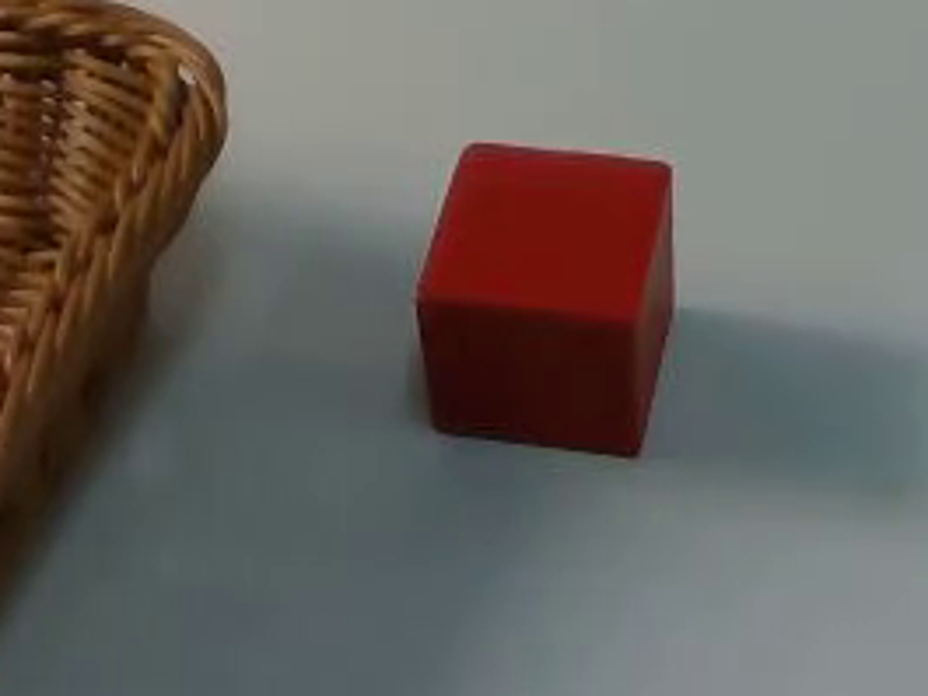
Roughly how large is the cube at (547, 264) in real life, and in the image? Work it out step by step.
True span ≈ 6.8 cm
Edges: (530, 444), (559, 152)
Span in the image = √((559 − 530)² + (444 − 152)²) = 293 px
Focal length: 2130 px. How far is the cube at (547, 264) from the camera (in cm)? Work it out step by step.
Distance from the camera = focal length × true span / span in the image = 2130 × 6.8 / 293 = 49.4 cm
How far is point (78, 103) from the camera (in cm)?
50.3
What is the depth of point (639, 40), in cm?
59.0
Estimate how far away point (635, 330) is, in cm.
46.0
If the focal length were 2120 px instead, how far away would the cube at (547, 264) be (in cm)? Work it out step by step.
Distance from the camera = focal length × true span / span in the image = 2120 × 6.8 / 293 = 49.2 cm
